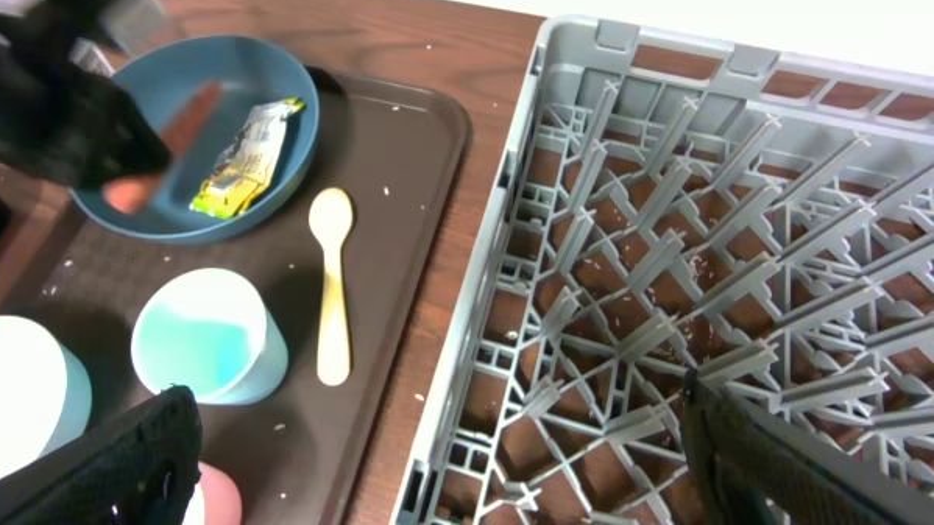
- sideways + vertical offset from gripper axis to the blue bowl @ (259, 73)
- left: 155 mm, then up: 21 mm
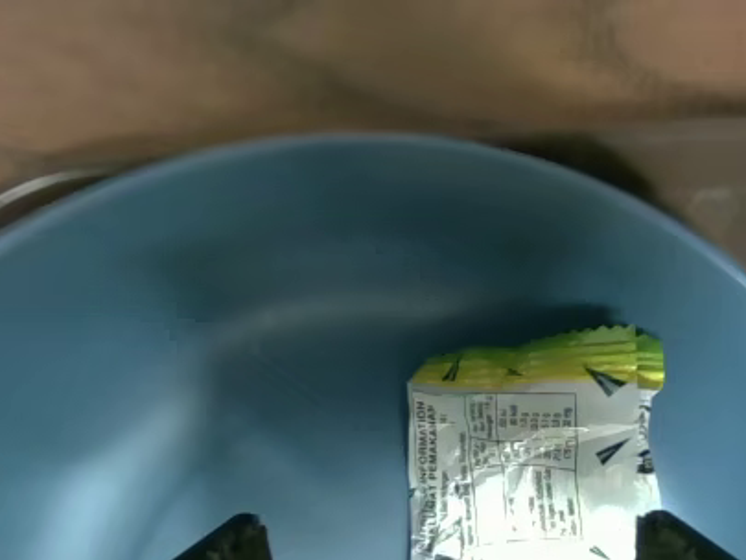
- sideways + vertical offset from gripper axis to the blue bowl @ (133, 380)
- left: 63 mm, then up: 10 mm
